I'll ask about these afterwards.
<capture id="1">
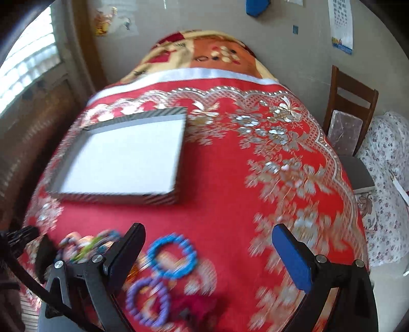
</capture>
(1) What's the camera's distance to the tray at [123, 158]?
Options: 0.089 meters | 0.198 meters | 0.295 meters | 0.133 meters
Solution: 0.295 meters
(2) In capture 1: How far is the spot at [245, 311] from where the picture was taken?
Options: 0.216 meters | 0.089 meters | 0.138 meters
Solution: 0.138 meters
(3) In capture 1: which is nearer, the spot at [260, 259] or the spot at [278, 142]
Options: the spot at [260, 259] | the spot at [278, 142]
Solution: the spot at [260, 259]
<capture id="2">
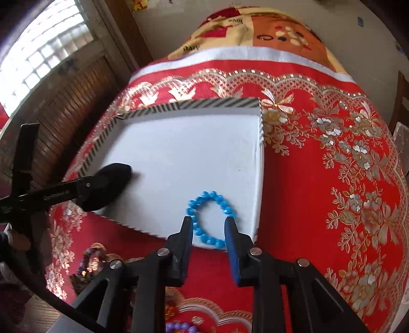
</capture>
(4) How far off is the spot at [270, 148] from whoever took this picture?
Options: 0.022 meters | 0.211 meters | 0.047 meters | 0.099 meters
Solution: 0.211 meters
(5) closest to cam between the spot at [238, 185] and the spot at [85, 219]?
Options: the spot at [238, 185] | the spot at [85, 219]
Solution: the spot at [238, 185]
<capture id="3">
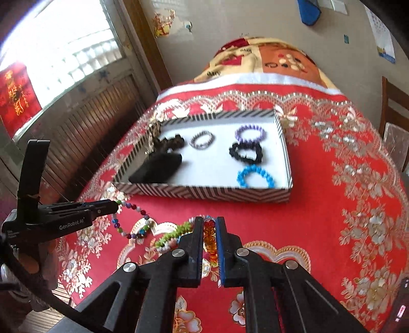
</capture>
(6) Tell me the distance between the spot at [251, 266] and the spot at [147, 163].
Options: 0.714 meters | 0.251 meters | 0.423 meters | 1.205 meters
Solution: 0.251 meters
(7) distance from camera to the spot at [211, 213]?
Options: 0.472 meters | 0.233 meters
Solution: 0.233 meters
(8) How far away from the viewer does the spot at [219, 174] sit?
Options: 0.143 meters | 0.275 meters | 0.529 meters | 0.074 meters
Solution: 0.275 meters
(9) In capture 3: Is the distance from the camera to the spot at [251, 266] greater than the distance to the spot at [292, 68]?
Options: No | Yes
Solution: No
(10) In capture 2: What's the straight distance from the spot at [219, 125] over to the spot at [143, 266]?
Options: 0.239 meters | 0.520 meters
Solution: 0.239 meters
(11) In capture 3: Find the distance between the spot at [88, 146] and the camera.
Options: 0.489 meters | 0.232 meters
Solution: 0.489 meters
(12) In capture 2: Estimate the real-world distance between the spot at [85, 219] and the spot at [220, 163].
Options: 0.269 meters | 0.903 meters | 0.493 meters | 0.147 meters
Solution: 0.269 meters
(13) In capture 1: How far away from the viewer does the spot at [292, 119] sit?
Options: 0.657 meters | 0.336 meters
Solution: 0.336 meters
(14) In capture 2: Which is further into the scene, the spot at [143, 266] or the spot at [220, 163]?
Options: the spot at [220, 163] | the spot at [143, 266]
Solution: the spot at [220, 163]
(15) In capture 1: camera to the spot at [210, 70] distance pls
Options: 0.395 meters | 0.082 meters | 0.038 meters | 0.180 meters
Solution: 0.395 meters
